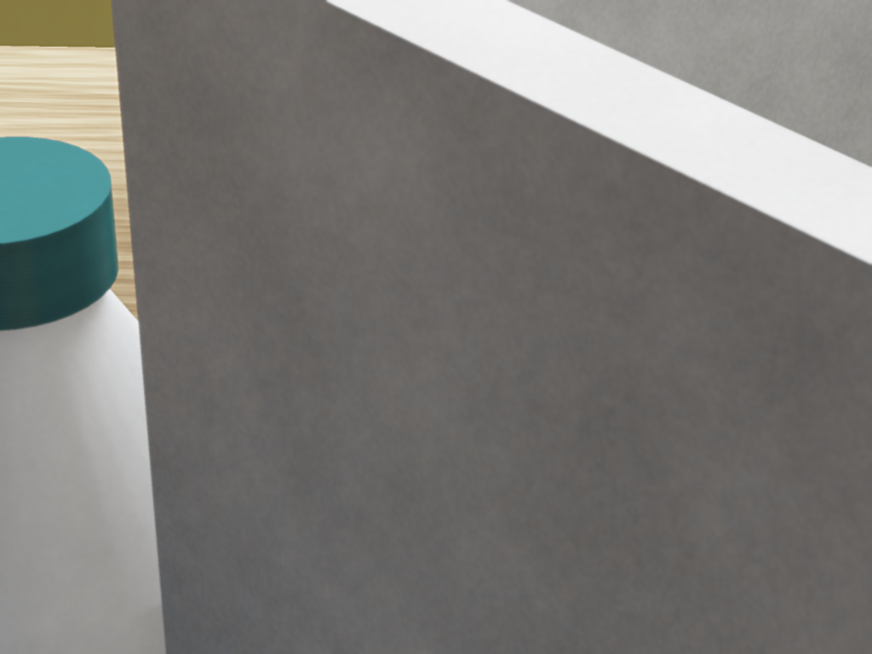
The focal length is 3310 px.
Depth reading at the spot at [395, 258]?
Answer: roughly 35.9 centimeters
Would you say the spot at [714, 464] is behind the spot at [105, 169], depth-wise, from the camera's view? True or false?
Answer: false
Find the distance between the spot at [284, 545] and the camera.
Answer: roughly 40.0 centimeters
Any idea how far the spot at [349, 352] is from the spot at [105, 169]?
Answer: roughly 8.0 centimeters
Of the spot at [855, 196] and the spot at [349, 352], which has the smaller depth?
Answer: the spot at [855, 196]
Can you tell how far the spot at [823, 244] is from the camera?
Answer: roughly 30.5 centimeters
